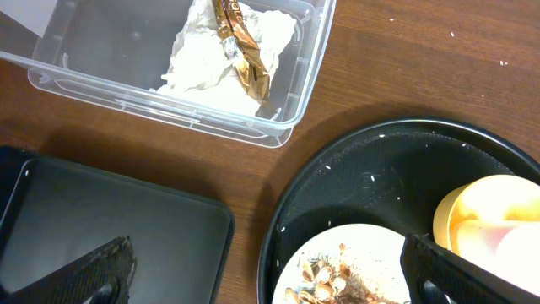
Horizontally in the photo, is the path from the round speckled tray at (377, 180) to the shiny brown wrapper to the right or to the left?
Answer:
Left.
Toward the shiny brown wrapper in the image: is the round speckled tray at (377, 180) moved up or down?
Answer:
Up.
